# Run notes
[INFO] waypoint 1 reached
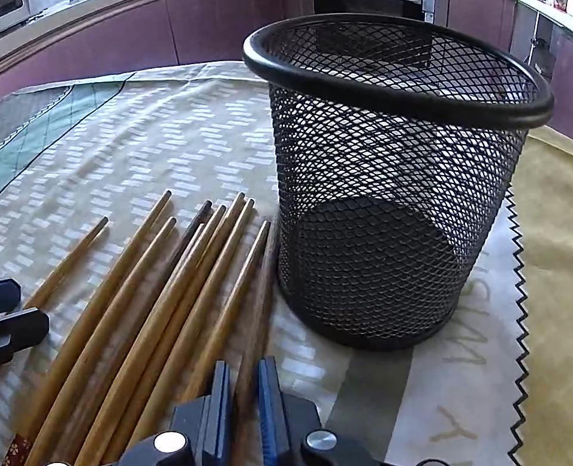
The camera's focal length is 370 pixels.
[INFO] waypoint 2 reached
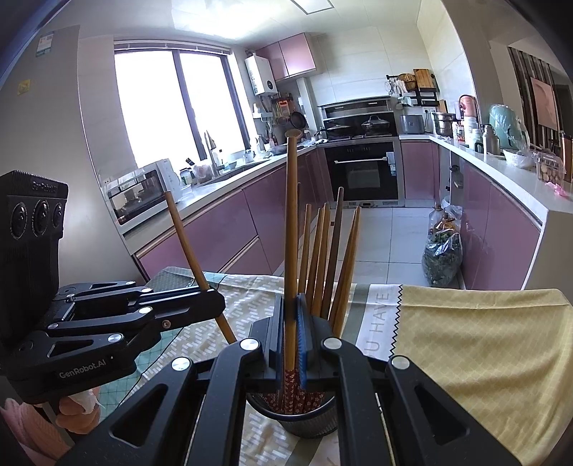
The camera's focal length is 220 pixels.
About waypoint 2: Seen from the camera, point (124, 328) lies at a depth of 76 millimeters.
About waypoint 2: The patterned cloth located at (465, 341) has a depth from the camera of 191 millimeters.
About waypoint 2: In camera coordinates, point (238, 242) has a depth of 1199 millimeters.
